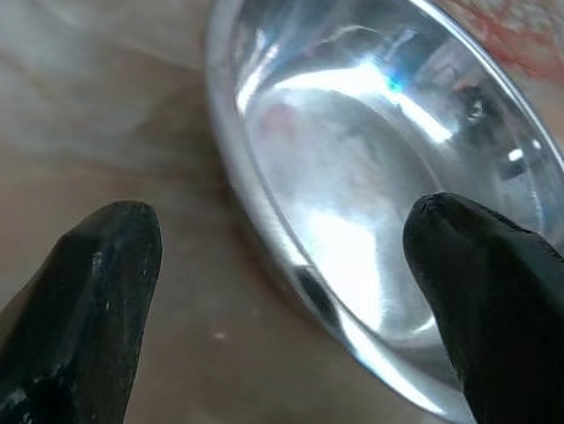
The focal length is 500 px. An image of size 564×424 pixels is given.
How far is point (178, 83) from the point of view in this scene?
172 millimetres

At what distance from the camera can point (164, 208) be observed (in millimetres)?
147

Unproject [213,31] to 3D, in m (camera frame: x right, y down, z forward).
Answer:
(-0.020, -0.053, 0.142)

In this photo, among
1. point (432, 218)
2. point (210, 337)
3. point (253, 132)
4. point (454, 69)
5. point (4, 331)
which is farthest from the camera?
point (454, 69)

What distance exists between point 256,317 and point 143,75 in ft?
0.293

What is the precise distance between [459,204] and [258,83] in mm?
108

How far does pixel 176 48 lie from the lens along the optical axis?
179 mm

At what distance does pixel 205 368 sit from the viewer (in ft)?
0.435

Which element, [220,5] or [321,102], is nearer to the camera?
[220,5]

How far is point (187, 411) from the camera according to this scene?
0.125 meters

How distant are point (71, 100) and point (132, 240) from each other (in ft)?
0.281

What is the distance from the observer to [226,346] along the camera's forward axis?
0.455 feet

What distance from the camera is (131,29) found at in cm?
17.2

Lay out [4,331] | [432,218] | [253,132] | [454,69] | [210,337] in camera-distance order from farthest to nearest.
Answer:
1. [454,69]
2. [253,132]
3. [210,337]
4. [432,218]
5. [4,331]

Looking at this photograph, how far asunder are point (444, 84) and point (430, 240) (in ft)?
0.466

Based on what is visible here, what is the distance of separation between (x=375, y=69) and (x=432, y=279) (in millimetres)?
140

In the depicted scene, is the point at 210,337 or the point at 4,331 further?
the point at 210,337

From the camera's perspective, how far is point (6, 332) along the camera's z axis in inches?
2.34

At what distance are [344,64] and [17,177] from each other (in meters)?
0.136

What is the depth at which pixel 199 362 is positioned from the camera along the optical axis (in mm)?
133

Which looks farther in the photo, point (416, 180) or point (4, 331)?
point (416, 180)

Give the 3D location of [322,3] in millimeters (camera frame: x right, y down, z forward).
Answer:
(15, -78, 184)

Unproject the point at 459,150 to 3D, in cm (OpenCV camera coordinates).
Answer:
(7.8, -2.7, 22.4)
